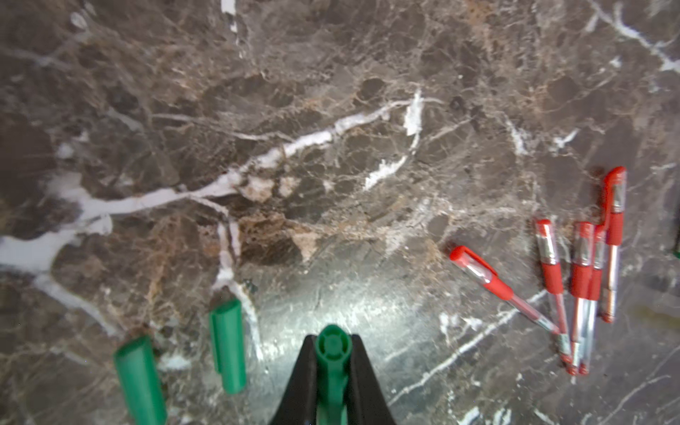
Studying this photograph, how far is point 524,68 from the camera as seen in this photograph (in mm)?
150

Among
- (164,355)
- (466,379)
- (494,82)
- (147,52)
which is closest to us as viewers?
(147,52)

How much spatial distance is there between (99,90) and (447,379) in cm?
25.4

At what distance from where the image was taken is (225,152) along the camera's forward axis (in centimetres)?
10.3

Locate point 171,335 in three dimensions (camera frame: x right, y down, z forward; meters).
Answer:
(-0.073, 0.053, 0.109)

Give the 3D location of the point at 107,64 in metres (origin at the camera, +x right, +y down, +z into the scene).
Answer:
(-0.080, -0.050, 0.085)

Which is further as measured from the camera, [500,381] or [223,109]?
[500,381]

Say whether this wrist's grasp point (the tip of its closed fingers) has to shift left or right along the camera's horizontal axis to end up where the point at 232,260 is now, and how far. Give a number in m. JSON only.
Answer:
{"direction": "left", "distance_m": 0.046}

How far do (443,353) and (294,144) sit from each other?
171 millimetres

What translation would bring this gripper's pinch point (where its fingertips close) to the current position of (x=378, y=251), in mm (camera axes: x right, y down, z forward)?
(28, -29, 44)

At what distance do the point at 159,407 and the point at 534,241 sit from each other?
256 millimetres

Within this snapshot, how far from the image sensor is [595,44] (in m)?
0.167

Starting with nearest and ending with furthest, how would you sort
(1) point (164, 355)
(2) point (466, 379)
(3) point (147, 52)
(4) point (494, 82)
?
(3) point (147, 52)
(1) point (164, 355)
(4) point (494, 82)
(2) point (466, 379)

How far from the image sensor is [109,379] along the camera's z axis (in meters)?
0.104

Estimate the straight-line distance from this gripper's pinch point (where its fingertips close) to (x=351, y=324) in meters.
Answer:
0.051

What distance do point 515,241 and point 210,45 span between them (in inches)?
8.61

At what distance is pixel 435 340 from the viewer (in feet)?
0.552

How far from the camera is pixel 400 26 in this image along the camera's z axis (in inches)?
4.67

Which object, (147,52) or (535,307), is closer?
(147,52)

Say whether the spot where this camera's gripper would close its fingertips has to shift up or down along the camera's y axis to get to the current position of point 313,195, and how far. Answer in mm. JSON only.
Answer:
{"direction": "up", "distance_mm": 59}

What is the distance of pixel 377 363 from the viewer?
154mm

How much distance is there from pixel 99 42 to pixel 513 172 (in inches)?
8.80

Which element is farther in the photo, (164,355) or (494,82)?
(494,82)

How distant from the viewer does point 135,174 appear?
94 millimetres

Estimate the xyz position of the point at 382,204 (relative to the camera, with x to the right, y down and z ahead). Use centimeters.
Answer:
(2.9, -0.4, 13.4)

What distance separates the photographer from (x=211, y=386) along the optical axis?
0.394ft

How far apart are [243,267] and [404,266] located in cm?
9.3
